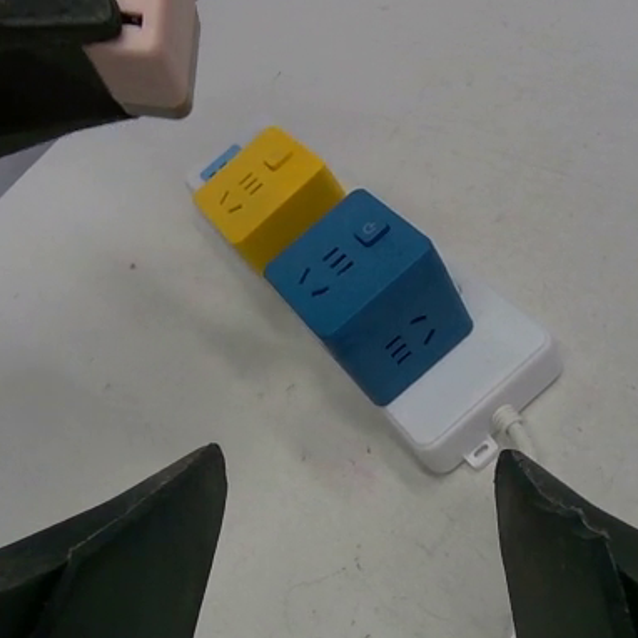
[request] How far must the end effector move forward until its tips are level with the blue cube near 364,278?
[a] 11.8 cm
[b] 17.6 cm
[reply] [a]
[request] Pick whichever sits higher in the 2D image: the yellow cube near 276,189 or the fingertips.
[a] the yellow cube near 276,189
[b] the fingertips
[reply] [a]
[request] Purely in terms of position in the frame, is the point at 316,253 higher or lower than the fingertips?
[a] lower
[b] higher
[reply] [b]
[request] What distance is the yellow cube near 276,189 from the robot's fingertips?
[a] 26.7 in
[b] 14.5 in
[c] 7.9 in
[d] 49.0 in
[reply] [c]
